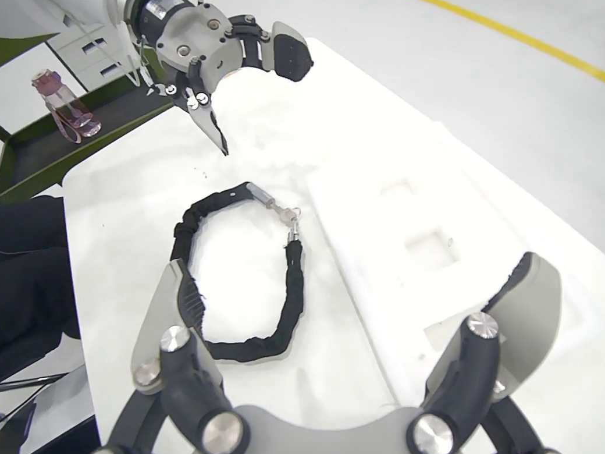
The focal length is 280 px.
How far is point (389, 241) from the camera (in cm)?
31.5
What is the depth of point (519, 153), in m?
1.116
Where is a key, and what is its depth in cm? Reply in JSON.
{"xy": [288, 215], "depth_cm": 39.1}
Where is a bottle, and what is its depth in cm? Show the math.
Position in the image: (64, 105)
Endpoints: (52, 117), (76, 96)
Apparent span = √((76 − 52)² + (117 − 96)²) = 32 px
Real span ≈ 10.0 cm
Depth = focal length × real span / apparent span = 280 × 10.0 / 32 = 87.5 cm
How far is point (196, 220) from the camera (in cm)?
40.5
